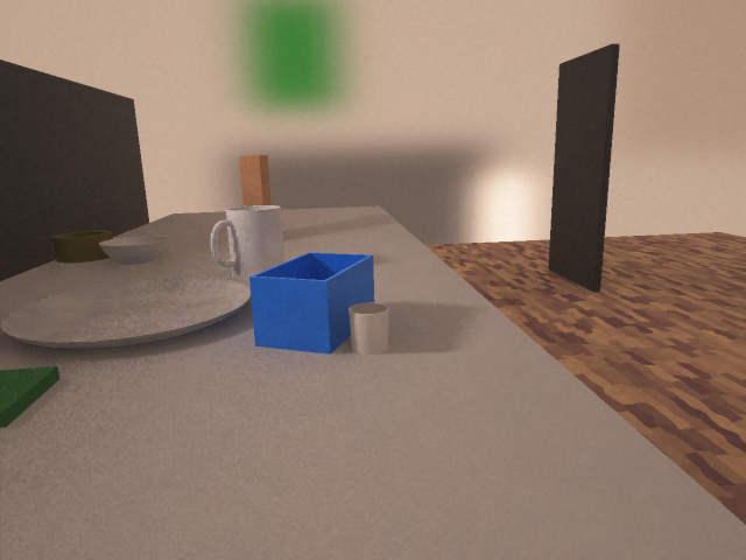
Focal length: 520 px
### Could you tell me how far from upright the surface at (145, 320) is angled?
Approx. 90°

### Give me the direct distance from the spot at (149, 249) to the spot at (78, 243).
Approx. 16 centimeters

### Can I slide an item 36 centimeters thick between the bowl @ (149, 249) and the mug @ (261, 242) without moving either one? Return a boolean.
False

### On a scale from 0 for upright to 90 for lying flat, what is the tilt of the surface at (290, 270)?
Approx. 0°

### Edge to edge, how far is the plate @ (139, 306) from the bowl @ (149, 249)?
Approx. 21 centimeters

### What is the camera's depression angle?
Approx. 14°

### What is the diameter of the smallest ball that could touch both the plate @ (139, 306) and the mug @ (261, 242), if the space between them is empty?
Approx. 5 centimeters

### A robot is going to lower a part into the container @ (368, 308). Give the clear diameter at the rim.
Approx. 4 centimeters

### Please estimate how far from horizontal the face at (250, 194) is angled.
Approx. 90°

